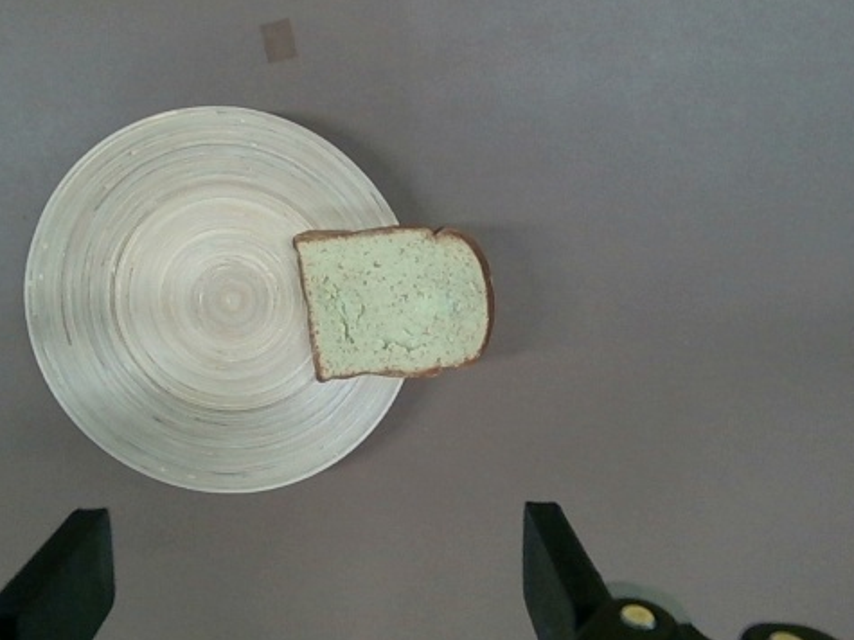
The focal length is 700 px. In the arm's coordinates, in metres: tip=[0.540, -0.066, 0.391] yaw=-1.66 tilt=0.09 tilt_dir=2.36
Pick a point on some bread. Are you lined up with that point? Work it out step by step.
Bread: pixel (396, 302)
Going straight down, the gripper lands at: (379, 266)
Error right in the picture ≈ 0.011 m
Error up in the picture ≈ -0.026 m
Picture right, in the arm's axes = (cos(yaw), sin(yaw)) = (cos(-1.66), sin(-1.66)) = (-0.089, -0.996)
Picture up, in the arm's axes = (-sin(yaw), cos(yaw)) = (0.996, -0.089)
Move = error right × picture right + error up × picture up = 0.011 × (-0.089, -0.996) + (-0.026) × (0.996, -0.089) = (-0.027, -0.009) m
Goal = tip + move = (0.540, -0.066) + (-0.027, -0.009) = (0.513, -0.075) m
Distance to move = √((-0.027)² + (-0.009)²) = 0.028 m
Lined up (within 0.02 m)? 0.028 ≥ 0.02, so no
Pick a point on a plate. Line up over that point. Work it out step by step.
Plate: pixel (171, 302)
Going straight down, the gripper lands at: (379, 266)
Error right in the picture ≈ -0.169 m
Error up in the picture ≈ -0.036 m
Picture right, in the arm's axes = (cos(yaw), sin(yaw)) = (cos(-1.66), sin(-1.66)) = (-0.089, -0.996)
Picture up, in the arm's axes = (-sin(yaw), cos(yaw)) = (0.996, -0.089)
Move = error right × picture right + error up × picture up = -0.169 × (-0.089, -0.996) + (-0.036) × (0.996, -0.089) = (-0.021, 0.172) m
Goal = tip + move = (0.540, -0.066) + (-0.021, 0.172) = (0.519, 0.106) m
Distance to move = √((-0.021)² + 0.172²) = 0.173 m
Lined up to begin with (within 0.02 m)? 0.173 ≥ 0.02, so no
